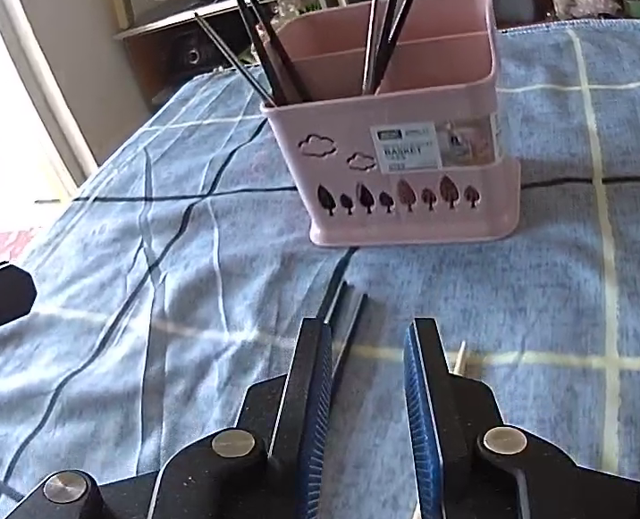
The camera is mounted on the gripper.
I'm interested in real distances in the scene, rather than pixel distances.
distance from the point at <556, 257> to the point at <631, 473> is roughly 144 millimeters
From the viewpoint of this photo, the point at <556, 257> is 305 millimeters away.
Comparing the point at <345, 43> with the point at <631, 473>, the nearer to the camera is the point at <631, 473>.
The estimated depth of the point at <4, 393> from the camera is 363 millimeters.
From the viewpoint of this photo, the point at <306, 194> is 374 millimeters away.
